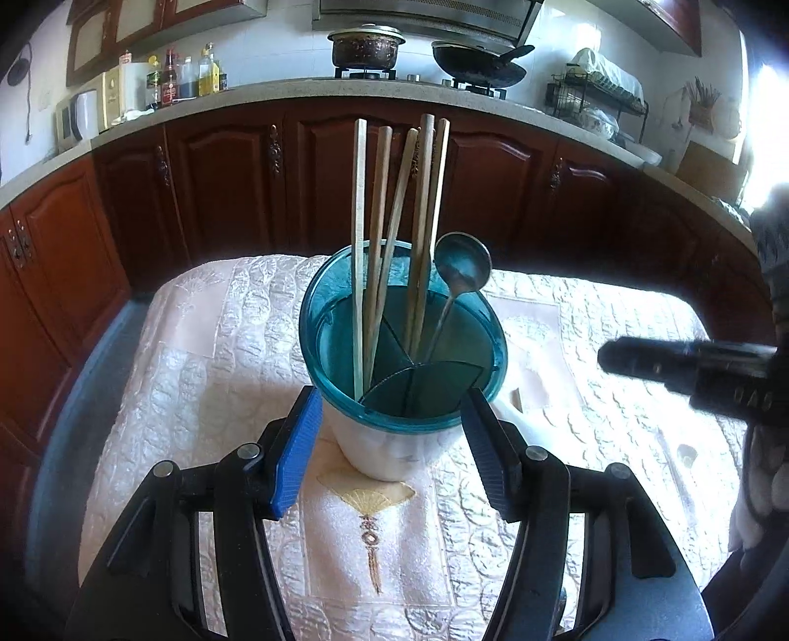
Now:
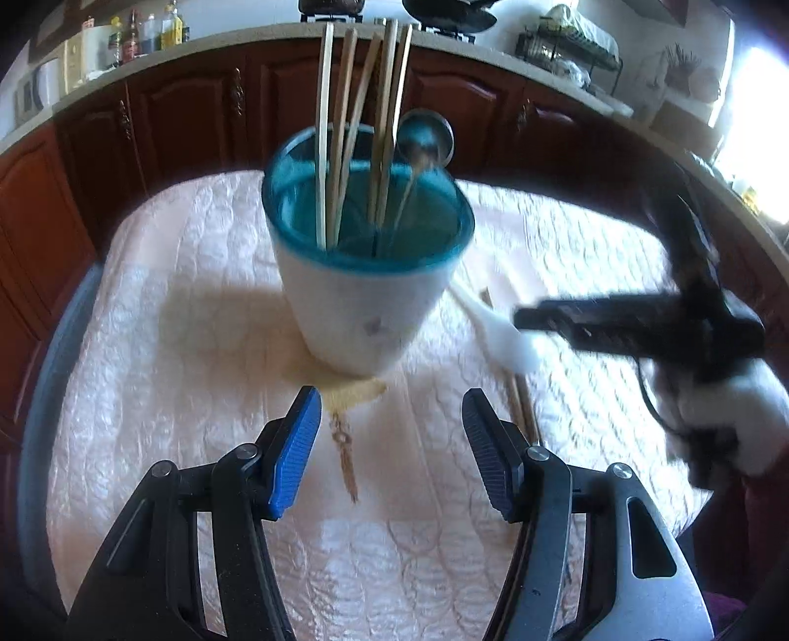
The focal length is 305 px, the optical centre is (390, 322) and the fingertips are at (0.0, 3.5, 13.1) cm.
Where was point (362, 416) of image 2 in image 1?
[391, 519]
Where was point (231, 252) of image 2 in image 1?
[269, 347]
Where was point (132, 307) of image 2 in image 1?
[171, 391]
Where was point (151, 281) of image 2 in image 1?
[189, 367]
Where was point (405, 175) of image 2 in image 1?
[442, 294]
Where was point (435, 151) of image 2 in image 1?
[473, 282]
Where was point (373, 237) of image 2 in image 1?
[408, 372]
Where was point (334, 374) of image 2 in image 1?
[367, 478]
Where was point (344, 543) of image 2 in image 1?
[366, 626]
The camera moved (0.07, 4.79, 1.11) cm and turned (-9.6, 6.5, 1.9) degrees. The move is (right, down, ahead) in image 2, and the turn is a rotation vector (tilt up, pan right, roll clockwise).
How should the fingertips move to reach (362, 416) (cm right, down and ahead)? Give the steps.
Match in image 1: (391, 519)
Lens distortion: too large to triangulate
Depth by eye ~ 20.0 cm
Right of the camera ~ -1.9 cm
Down from the camera ~ 6.4 cm
From the fingertips = (right, down, depth) - fingertips = (-1.9, 6.4, 20.0) - (0.0, 3.5, 13.1) = (-1.9, 2.9, 6.9) cm
Would the fingertips close on that exact spot? no
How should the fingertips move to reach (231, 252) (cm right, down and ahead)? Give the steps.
Match in image 1: (269, 347)
Lens distortion: too large to triangulate
Depth by eye ~ 24.7 cm
Right of the camera ~ -14.6 cm
Down from the camera ~ -6.4 cm
From the fingertips = (right, down, depth) - fingertips = (-14.6, -6.4, 24.7) - (0.0, 3.5, 13.1) = (-14.6, -9.9, 11.6) cm
Would the fingertips close on that exact spot? no
